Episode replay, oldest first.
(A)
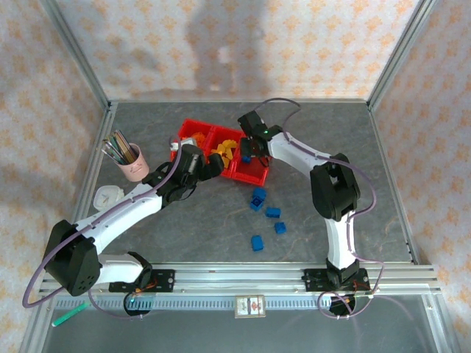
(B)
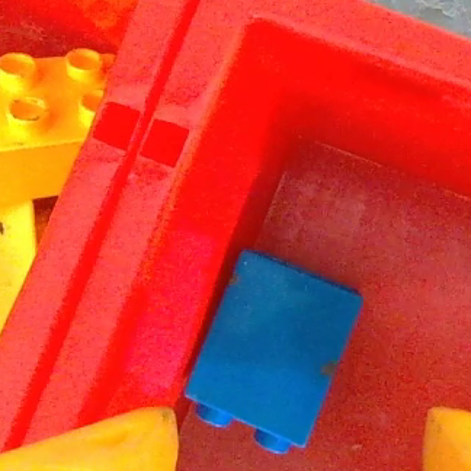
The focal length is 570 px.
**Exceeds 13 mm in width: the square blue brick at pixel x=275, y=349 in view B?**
yes

